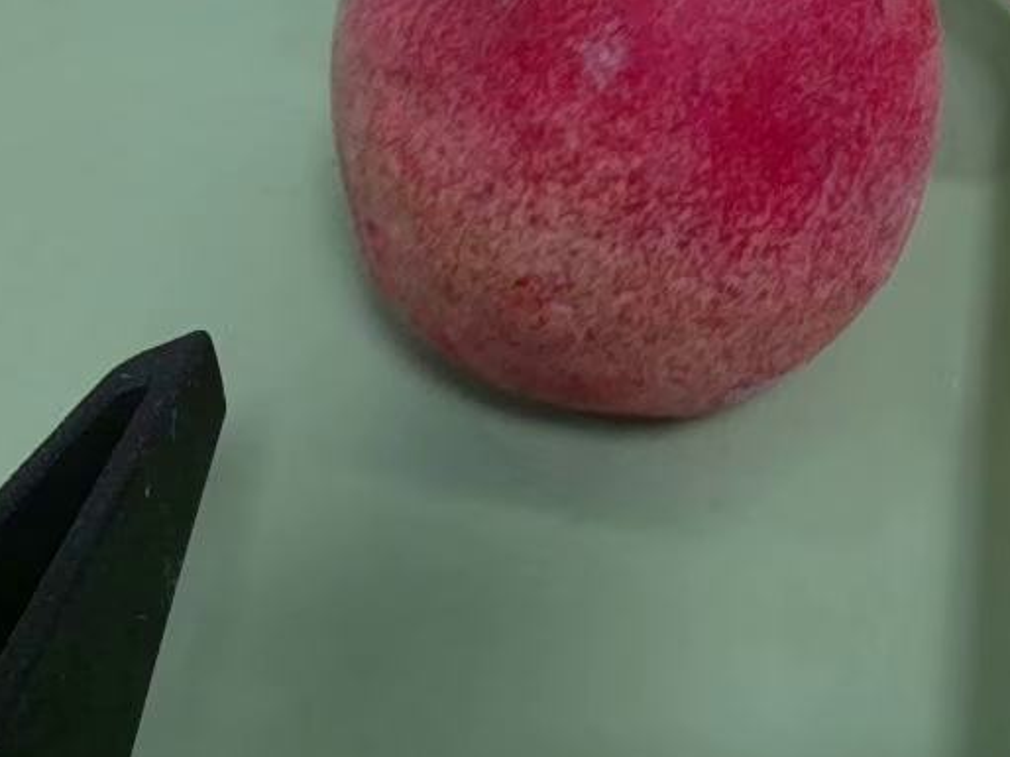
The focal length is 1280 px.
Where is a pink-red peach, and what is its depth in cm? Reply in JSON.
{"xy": [639, 42], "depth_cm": 11.9}
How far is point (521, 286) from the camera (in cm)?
13.3
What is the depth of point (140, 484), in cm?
10.1
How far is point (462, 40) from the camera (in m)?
0.124
